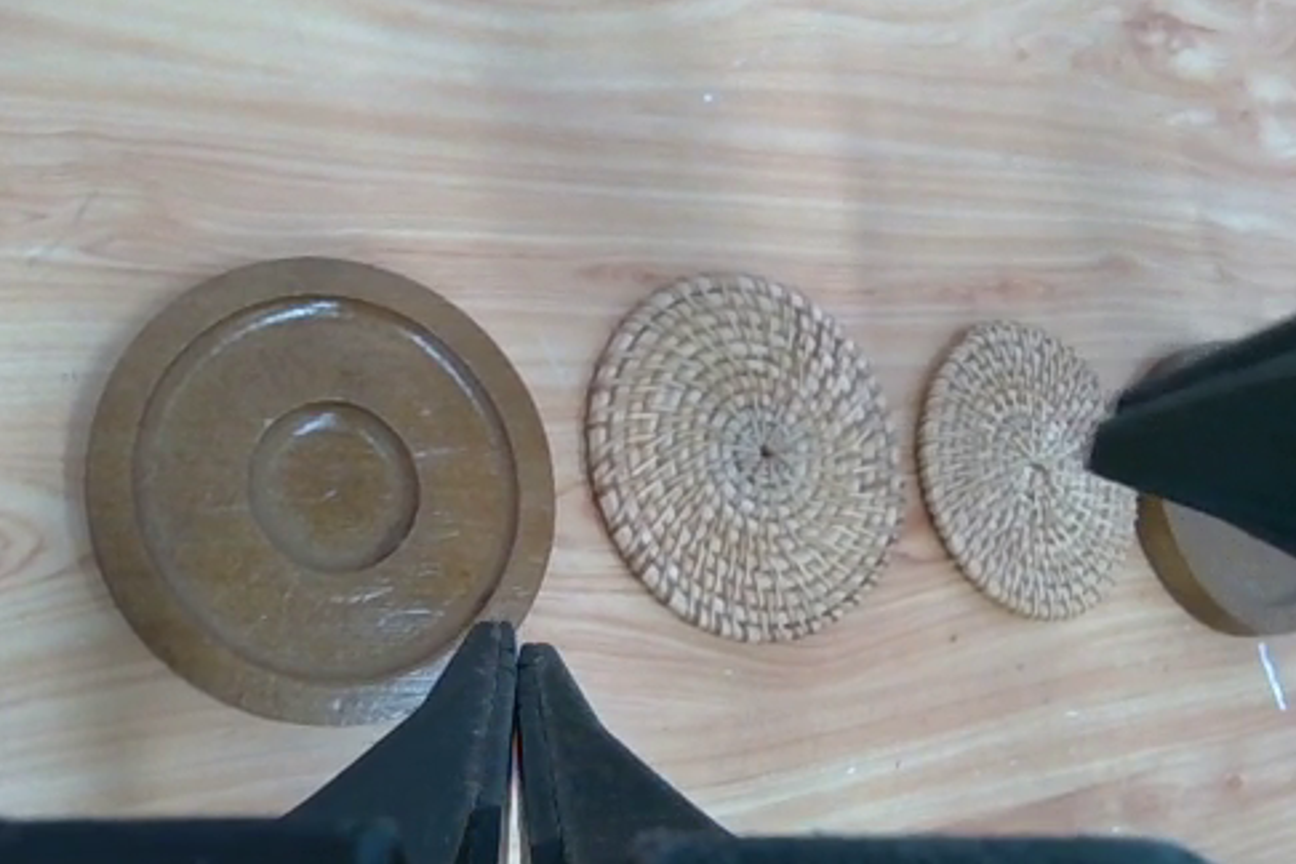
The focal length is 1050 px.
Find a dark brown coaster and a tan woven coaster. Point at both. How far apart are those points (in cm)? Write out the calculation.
Dark brown coaster: at (321, 484), depth ≈ 24.3 cm
Tan woven coaster: at (742, 449), depth ≈ 29.4 cm
Gap across the image ≈ 11.0 cm
Depth gap = 29.4 - 24.3 = 5.1 cm
Total distance = √(gap across the image² + depth gap²) = √(11.0² + 5.1²) = 12.1 cm
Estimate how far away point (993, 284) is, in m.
0.354
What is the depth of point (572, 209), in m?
0.290
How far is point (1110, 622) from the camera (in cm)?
35.1
